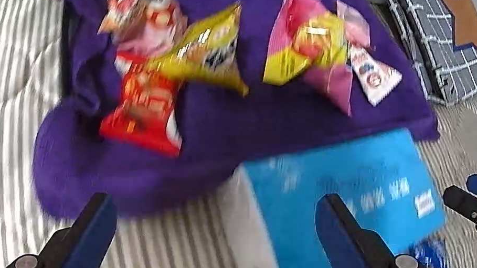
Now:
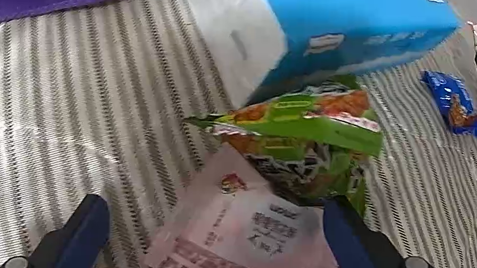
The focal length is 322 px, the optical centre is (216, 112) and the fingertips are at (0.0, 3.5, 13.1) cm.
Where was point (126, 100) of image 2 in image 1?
out of view
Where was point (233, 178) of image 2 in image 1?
out of view
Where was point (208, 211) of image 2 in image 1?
out of view
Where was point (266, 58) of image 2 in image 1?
out of view
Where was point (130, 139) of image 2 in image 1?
out of view
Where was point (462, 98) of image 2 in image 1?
[437, 266]
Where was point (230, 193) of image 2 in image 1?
out of view
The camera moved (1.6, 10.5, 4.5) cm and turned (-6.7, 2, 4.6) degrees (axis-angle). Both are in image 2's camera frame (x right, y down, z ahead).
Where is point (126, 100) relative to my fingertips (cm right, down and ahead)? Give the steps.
Match in image 1: out of view, so can't triangulate
Estimated depth ≈ 14.3 cm
Right of the camera = (x - centre x) * depth / focal length = (126 - 216) * 14.3 / 322 = -4.0 cm
Down from the camera = (y - centre y) * depth / focal length = (100 - 112) * 14.3 / 322 = -0.5 cm
Offset = (right, down, depth) - fingertips = (-4.0, -0.5, 14.3) - (0.0, 3.5, 13.1) = (-4.0, -4.0, 1.2) cm
Would the fingertips close on that exact spot? no
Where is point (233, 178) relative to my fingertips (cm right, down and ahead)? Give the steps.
Match in image 1: out of view, so can't triangulate
Estimated depth ≈ 11.7 cm
Right of the camera = (x - centre x) * depth / focal length = (233 - 216) * 11.7 / 322 = 0.6 cm
Down from the camera = (y - centre y) * depth / focal length = (178 - 112) * 11.7 / 322 = 2.4 cm
Offset = (right, down, depth) - fingertips = (0.6, 2.4, 11.7) - (0.0, 3.5, 13.1) = (0.6, -1.1, -1.4) cm
Would the fingertips close on that exact spot? maybe
